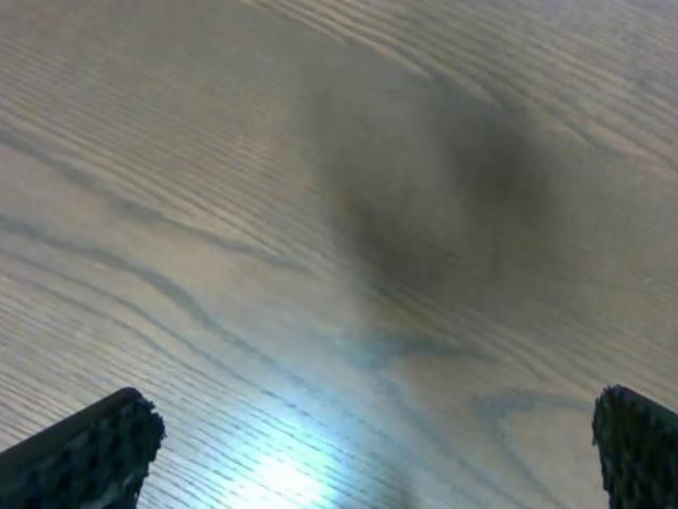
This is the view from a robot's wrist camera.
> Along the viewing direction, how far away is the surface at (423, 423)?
approx. 30.4 cm
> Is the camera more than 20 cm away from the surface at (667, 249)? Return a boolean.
true
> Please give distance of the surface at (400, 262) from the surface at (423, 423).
approx. 11.1 cm
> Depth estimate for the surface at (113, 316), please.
approx. 33.7 cm
